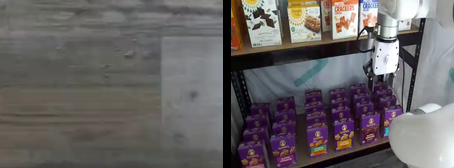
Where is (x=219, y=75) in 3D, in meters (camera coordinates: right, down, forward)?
(0.173, -0.014, 0.801)

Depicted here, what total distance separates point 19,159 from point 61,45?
198 mm

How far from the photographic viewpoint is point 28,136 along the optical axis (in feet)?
2.578

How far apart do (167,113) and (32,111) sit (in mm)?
218

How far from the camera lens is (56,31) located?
79.1cm

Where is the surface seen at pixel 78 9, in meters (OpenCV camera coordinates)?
(-0.054, -0.121, 0.793)

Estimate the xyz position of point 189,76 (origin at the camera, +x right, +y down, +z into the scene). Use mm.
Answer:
(125, -12, 799)

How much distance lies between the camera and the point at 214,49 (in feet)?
2.629

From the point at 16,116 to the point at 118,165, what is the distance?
184 millimetres

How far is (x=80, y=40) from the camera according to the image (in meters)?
0.792

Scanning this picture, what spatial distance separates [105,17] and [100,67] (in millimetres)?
82

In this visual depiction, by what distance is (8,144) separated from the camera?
784 mm

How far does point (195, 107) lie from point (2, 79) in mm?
316

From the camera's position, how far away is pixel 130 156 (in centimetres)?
79.2

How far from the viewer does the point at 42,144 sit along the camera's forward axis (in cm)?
78.7

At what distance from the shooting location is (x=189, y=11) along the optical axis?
0.801 m

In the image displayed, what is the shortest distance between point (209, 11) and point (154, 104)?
0.172m

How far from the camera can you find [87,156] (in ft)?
2.590
